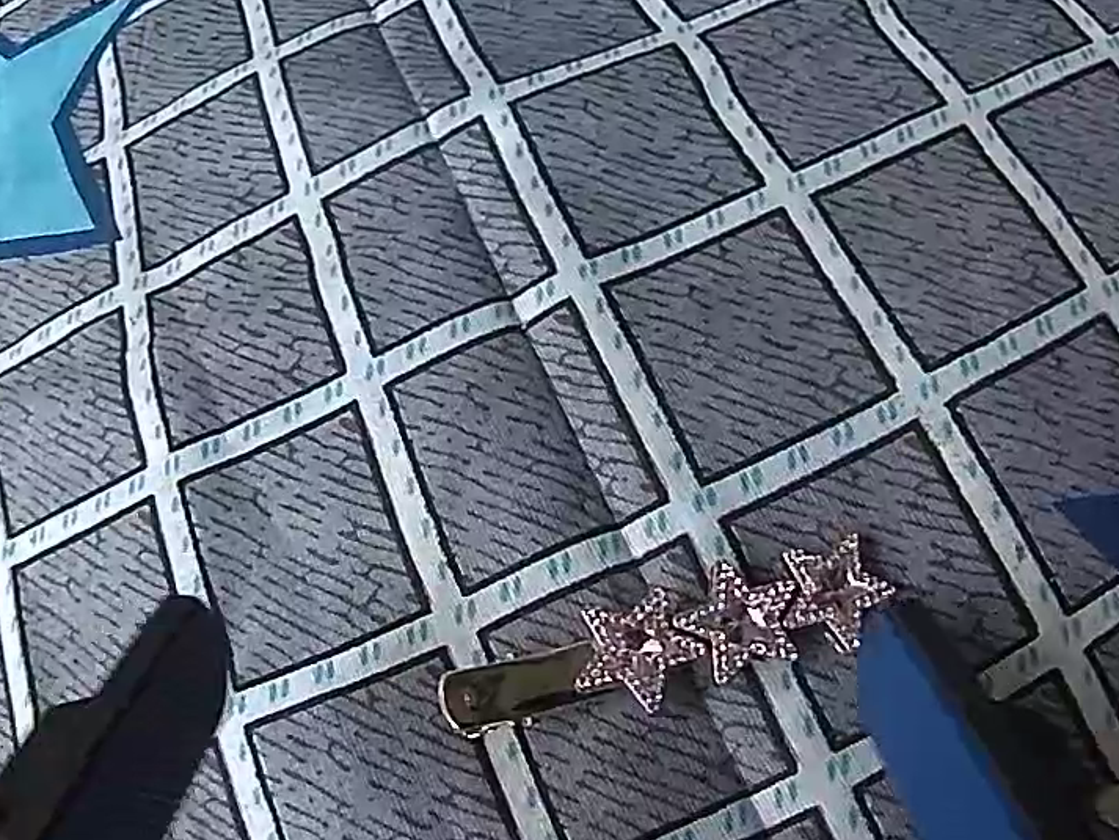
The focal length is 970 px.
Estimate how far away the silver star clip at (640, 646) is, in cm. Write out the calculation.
Real size ≈ 1.5 cm
Edges: (585, 626), (687, 663)
Size in pixels = √((687 - 585)² + (663 - 626)²) = 109 px
Depth = focal length · real size / size in pixels = 970 · 1.5 / 109 = 13.3 cm
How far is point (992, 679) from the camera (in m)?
0.121
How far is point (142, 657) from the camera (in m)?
0.090
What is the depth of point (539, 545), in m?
0.142
